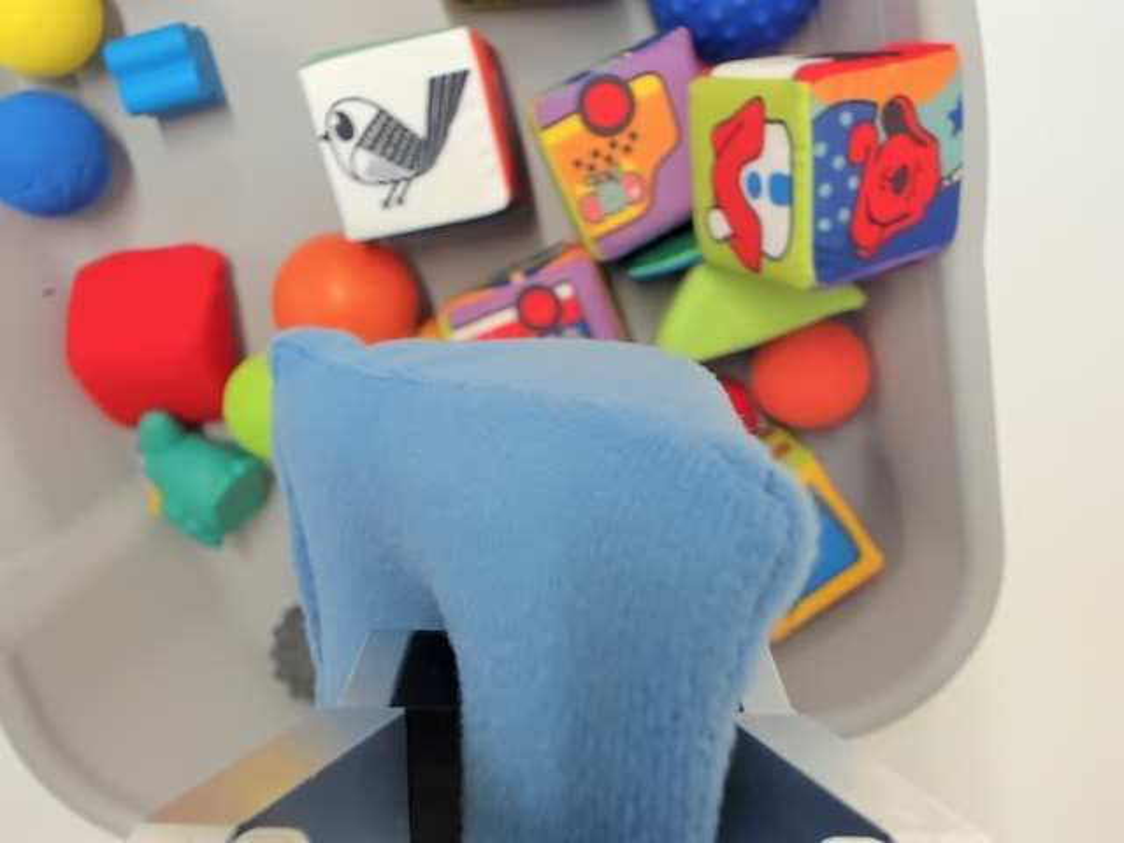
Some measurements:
Could you tell me whether the white bird-printed fabric cube at pixel <408, 113> would fit into a gap 200 mm wide? Yes.
how far away is the grey bin at pixel <137, 685> from the white bird-printed fabric cube at pixel <408, 113>
(in millimetres) About 349 mm.
What distance is the white bird-printed fabric cube at pixel <408, 113> from the camera at in millimetres? About 399 mm.
